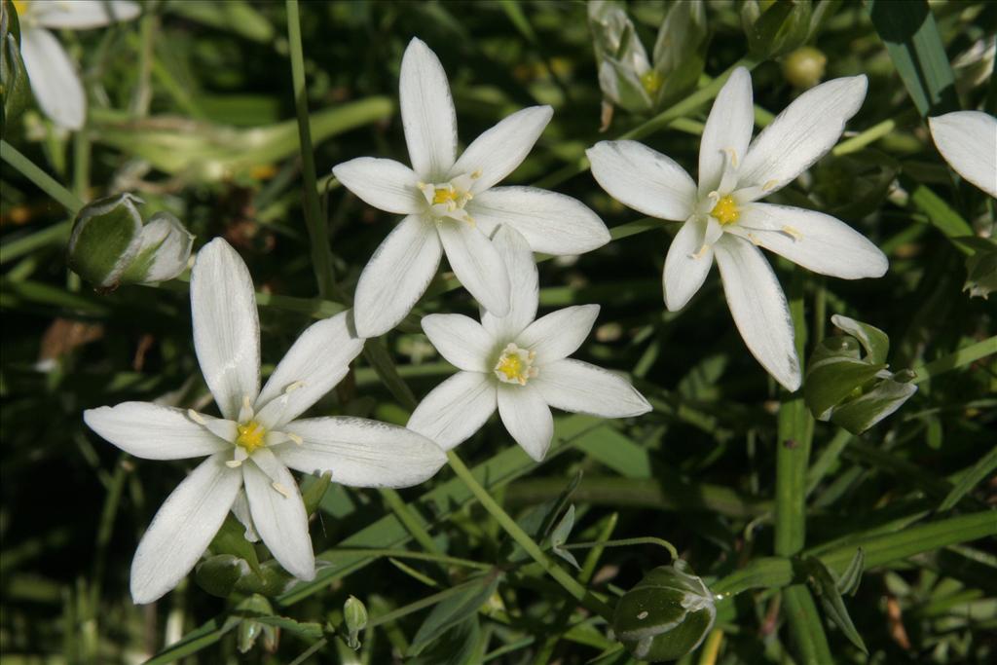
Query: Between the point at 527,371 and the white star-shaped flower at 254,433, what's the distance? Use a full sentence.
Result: Measured in 3D, the distance from the point at 527,371 to the white star-shaped flower at 254,433 is 3.2 centimeters.
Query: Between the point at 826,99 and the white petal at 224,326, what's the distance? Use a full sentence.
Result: Measured in 3D, the distance from the point at 826,99 to the white petal at 224,326 is 7.4 centimeters.
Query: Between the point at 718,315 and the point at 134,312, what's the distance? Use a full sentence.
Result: Measured in 3D, the distance from the point at 718,315 to the point at 134,312 is 8.7 centimeters.
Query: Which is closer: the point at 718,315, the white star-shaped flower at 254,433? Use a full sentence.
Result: Checking the point at 718,315 against the white star-shaped flower at 254,433, the one with less depth is the white star-shaped flower at 254,433.
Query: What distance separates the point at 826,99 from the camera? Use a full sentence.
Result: Relative to the camera, the point at 826,99 sits at a depth of 17.1 centimeters.
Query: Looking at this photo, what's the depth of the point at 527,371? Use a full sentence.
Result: The z-distance from the camera to the point at 527,371 is 17.3 centimeters.
